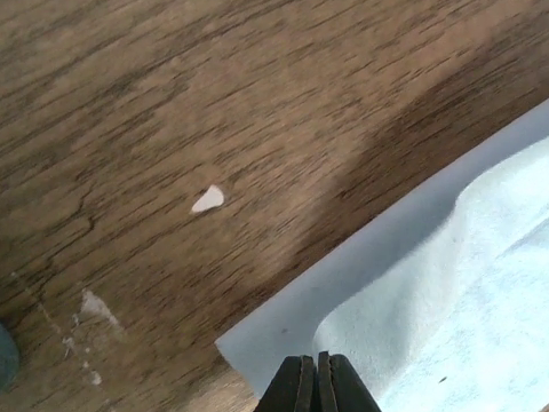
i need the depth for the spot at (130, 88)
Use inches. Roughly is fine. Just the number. 4
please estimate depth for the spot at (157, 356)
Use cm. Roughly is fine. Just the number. 11
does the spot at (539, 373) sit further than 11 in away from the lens nope
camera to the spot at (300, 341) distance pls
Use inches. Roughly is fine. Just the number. 4
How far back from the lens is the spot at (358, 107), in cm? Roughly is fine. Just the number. 11
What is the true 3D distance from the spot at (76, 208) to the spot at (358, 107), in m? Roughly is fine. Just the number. 0.07
